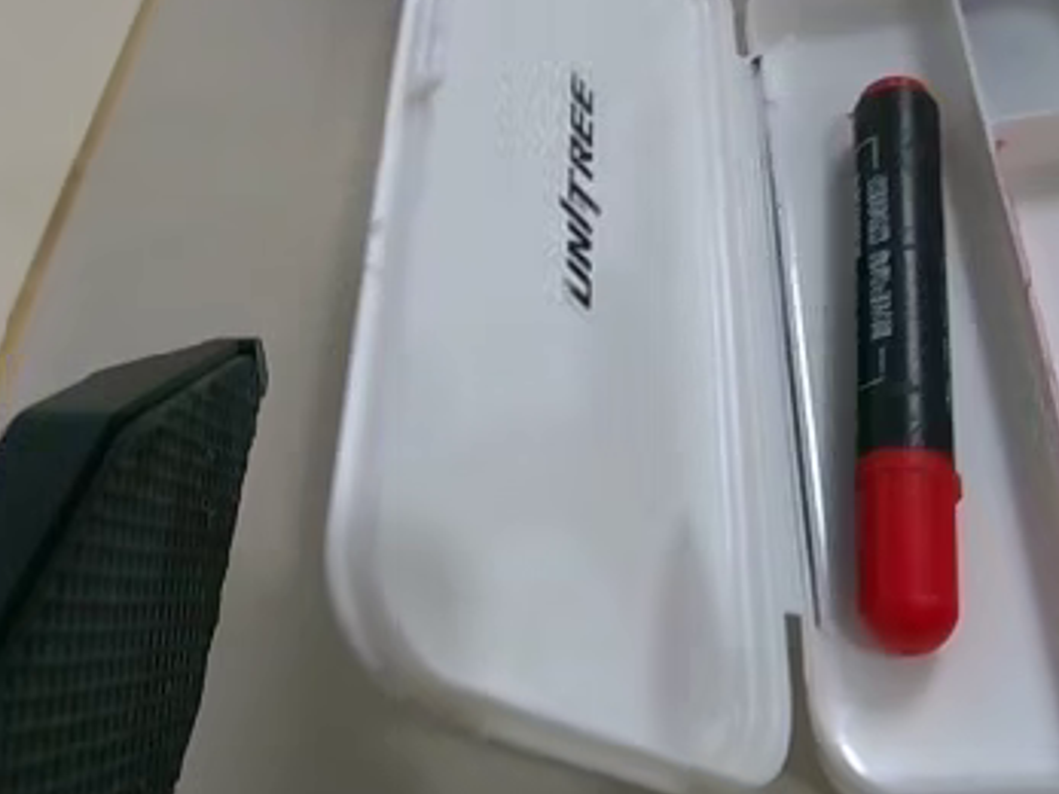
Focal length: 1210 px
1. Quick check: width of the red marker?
0.016m
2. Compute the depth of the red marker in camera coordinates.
0.214m
